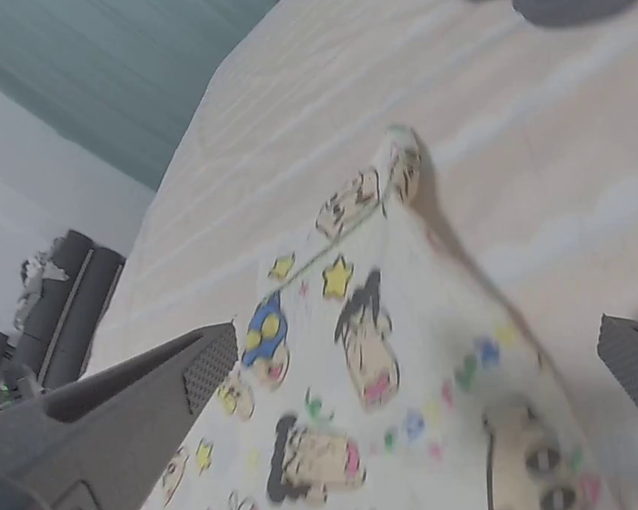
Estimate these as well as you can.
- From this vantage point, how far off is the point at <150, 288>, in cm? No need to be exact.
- 56cm
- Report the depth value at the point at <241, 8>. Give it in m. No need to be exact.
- 1.32m
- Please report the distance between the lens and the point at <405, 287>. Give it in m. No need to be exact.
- 0.16m
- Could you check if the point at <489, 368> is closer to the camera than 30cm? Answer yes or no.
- Yes
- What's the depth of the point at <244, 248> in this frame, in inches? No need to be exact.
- 14in
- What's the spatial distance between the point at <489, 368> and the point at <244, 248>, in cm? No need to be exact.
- 26cm
